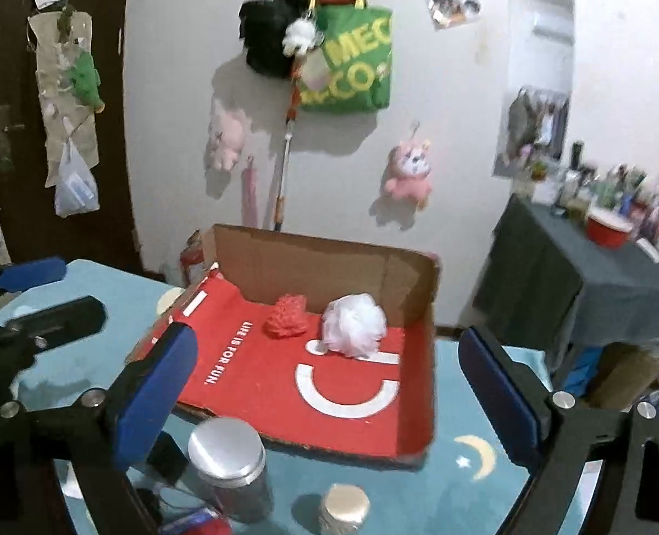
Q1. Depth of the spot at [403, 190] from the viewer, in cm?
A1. I'd say 119.8 centimeters.

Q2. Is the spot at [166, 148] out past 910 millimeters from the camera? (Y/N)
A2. Y.

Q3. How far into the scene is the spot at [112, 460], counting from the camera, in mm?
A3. It's 51 millimeters away.

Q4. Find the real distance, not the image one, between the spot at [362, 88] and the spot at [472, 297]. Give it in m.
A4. Best guess: 1.021 meters.

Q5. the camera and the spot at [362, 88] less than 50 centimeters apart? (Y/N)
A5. N.

